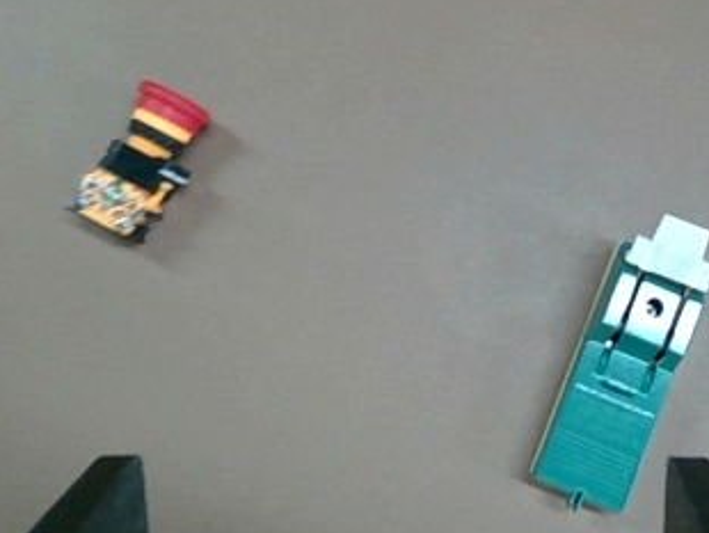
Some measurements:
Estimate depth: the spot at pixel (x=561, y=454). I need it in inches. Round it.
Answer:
Roughly 16 inches
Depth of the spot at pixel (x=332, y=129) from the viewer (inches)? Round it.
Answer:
Roughly 18 inches
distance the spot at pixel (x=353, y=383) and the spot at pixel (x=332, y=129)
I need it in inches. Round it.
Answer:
Roughly 5 inches
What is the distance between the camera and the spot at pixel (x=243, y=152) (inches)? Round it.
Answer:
Roughly 18 inches
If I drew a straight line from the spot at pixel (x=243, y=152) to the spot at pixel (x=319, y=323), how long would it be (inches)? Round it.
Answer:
Roughly 4 inches
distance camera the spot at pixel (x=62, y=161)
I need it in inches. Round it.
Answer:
Roughly 19 inches
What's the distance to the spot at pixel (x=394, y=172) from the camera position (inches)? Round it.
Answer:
Roughly 18 inches
